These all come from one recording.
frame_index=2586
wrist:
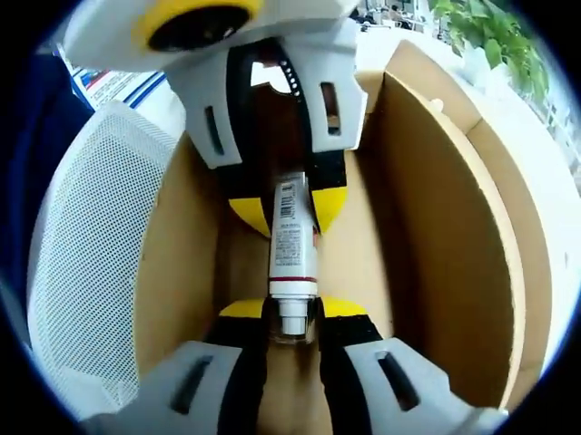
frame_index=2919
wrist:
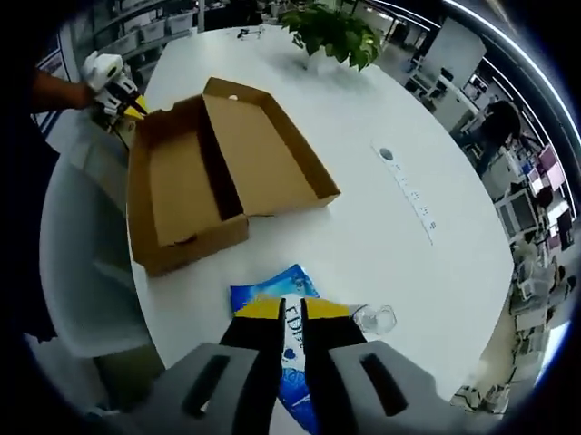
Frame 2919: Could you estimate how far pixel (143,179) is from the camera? It's 26.7cm away.
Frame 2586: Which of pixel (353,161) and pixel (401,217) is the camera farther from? Pixel (353,161) is the farther one.
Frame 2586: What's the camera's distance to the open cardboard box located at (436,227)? Looks like 9.0cm.
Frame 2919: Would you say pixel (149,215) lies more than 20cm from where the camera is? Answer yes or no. yes
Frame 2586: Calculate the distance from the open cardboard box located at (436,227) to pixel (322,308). My estimate is 8.2cm.
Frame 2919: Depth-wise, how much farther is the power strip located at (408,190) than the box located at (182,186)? Something like 8.4cm.
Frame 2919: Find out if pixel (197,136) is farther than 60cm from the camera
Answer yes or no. no
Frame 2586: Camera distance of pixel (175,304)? Roughly 8.4cm.
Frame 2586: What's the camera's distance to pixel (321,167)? 9.6cm from the camera.
